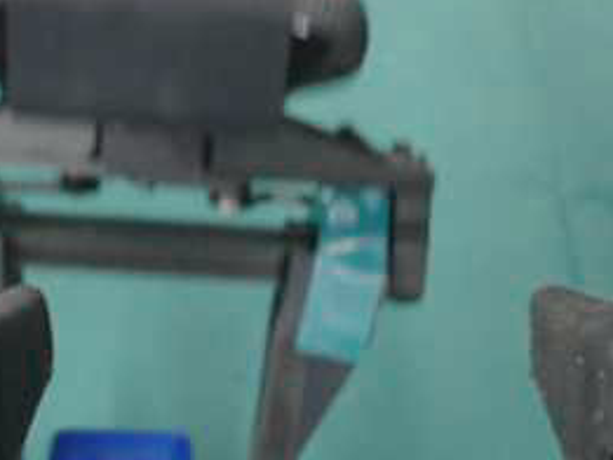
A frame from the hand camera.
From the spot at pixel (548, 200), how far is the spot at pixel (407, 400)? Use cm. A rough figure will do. about 12 centimeters
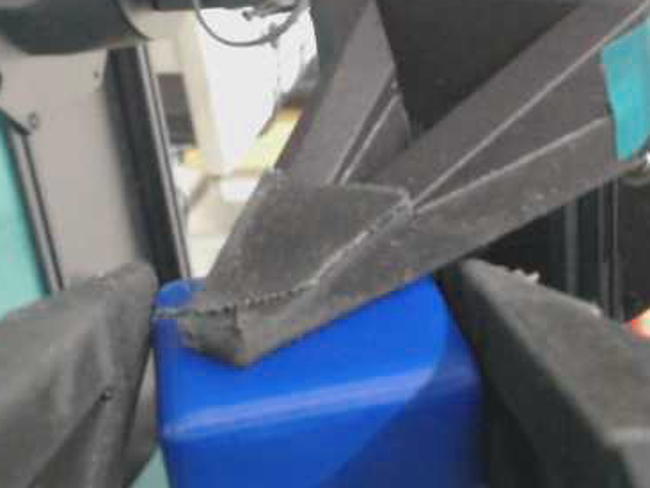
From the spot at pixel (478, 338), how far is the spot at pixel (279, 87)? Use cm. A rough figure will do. about 93 centimeters
